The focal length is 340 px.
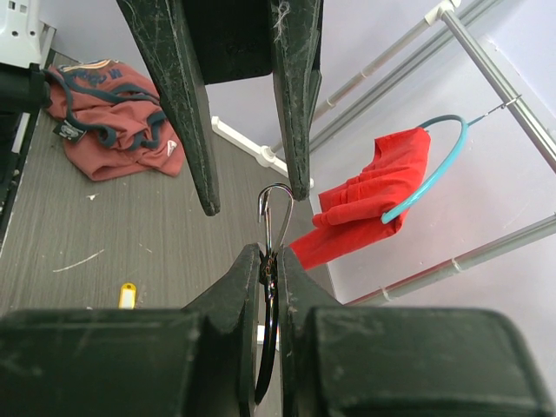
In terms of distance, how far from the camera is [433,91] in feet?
2.777

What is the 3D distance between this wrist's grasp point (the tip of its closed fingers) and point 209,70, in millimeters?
93

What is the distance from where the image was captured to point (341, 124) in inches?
40.58

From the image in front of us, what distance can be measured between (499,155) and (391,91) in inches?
13.92

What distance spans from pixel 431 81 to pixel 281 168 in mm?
448

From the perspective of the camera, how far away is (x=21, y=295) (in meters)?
0.427

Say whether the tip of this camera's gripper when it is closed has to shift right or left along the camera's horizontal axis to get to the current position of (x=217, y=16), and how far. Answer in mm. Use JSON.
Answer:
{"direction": "left", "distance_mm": 21}

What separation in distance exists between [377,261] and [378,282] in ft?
0.176

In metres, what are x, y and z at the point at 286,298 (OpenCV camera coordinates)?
(0.003, 0.022, 0.088)

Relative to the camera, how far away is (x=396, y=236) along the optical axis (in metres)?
0.829

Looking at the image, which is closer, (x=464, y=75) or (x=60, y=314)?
(x=60, y=314)

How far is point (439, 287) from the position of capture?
0.728 metres

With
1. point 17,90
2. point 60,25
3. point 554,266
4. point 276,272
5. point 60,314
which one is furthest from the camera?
point 60,25

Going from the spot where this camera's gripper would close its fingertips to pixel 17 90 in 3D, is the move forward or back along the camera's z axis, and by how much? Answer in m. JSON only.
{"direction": "forward", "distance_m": 0.274}

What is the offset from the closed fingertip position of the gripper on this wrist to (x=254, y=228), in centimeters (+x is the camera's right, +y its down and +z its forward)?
(-4.1, 1.9, 65.3)

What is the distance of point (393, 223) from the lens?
0.466 m

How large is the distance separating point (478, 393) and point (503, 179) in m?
0.801

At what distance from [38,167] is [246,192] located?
43.9cm

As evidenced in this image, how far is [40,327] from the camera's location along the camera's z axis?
0.111 ft

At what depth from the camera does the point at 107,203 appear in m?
0.574

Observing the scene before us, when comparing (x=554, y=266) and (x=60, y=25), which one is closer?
(x=554, y=266)

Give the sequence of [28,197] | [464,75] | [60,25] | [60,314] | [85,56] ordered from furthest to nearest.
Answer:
[464,75], [85,56], [60,25], [28,197], [60,314]

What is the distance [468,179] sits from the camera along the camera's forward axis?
73.7cm

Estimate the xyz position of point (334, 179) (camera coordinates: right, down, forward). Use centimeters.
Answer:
(18.1, -9.8, 101.7)

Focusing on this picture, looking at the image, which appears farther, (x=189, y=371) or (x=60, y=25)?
(x=60, y=25)

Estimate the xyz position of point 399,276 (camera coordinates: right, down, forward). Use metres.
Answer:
(0.296, 0.151, 0.800)

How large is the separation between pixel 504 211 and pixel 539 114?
204 millimetres
